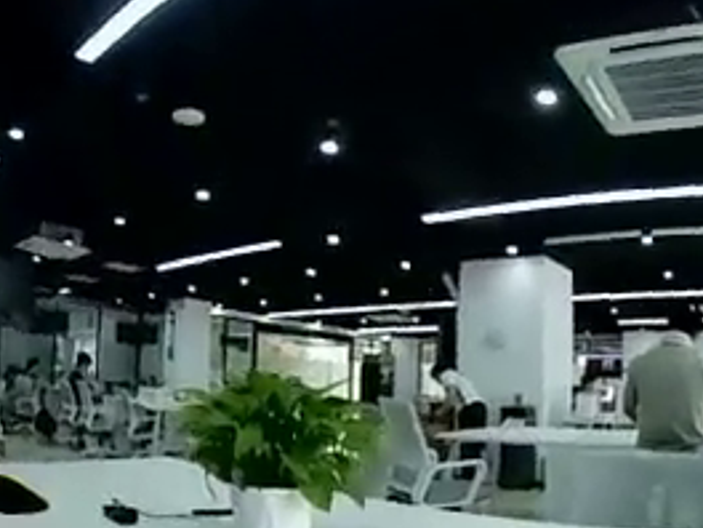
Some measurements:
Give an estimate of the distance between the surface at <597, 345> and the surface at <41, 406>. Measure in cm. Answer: Roughly 652.9cm.
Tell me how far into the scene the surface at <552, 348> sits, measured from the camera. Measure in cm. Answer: Roughly 544.6cm.
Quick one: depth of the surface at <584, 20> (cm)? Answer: Roughly 246.9cm.
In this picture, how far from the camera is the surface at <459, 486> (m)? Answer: Roughly 2.857m.
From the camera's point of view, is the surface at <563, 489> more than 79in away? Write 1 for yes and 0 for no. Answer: 0
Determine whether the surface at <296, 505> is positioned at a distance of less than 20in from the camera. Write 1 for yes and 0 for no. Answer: 0
